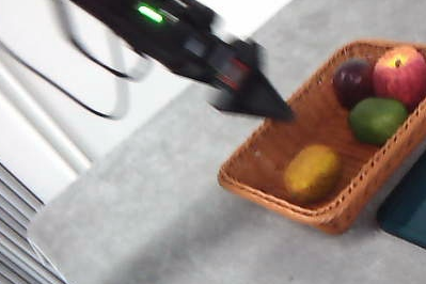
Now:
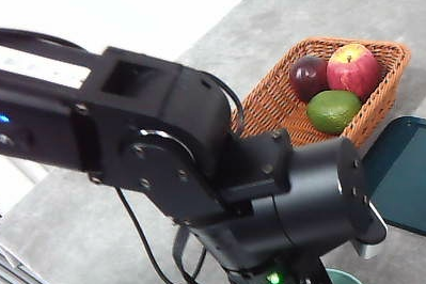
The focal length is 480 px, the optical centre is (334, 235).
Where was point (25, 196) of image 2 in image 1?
[60, 194]
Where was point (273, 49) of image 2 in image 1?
[319, 51]
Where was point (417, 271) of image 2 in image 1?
out of view
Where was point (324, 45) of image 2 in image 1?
[372, 48]
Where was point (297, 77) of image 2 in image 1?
[340, 82]
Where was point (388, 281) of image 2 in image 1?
out of view
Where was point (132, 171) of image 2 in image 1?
moved
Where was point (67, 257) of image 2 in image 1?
[93, 261]
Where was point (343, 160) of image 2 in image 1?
moved
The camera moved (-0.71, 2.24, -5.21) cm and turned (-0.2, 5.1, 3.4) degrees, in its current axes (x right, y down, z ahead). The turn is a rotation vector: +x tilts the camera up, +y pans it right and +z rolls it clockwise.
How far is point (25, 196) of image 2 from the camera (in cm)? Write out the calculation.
In image 1: (60, 194)
Lens distortion: small
Corrected for the turn = (60, 194) rotated by (0.2, -5.1, -3.4) degrees = (-2, 208)
Shift in x = -2 − 25 = -27 px
Pixels from centre = -2 − 334 = -336 px
Depth = (focal length × move right − pixels from centre × move ahead) / shift = (480 × (-0.71) − (-336) × (-5.21)) / (-27) = (-340.8 − 1750.56) / (-27) = -2091.36 / (-27) = 77.5 cm
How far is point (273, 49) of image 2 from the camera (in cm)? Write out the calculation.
In image 1: (319, 51)
Lens distortion: small
Corrected for the turn = (319, 51) rotated by (0.2, -5.1, -3.4) degrees = (265, 50)
Shift in x = 265 − 273 = -8 px, too small to triangulate
Depth by eye ≈ 84.5 cm
